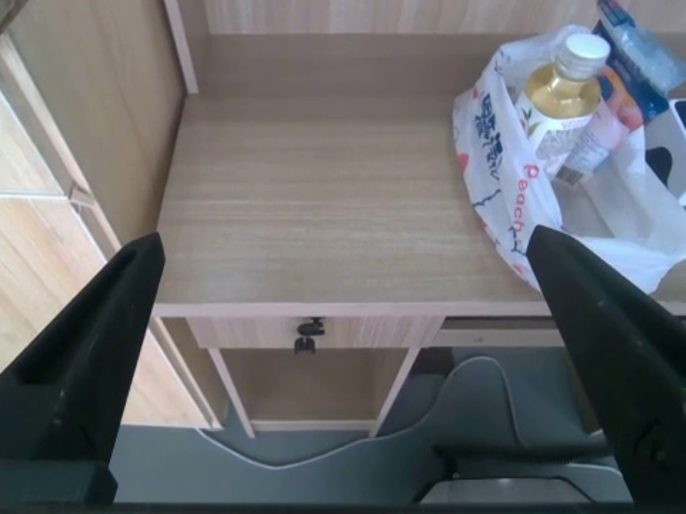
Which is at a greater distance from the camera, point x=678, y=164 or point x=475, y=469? point x=475, y=469
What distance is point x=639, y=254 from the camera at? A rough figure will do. 0.40m
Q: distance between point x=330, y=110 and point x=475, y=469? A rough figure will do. 0.82m
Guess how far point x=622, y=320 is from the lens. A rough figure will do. 0.10m
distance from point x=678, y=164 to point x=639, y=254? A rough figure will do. 0.21m
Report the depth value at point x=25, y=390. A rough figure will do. 0.07m
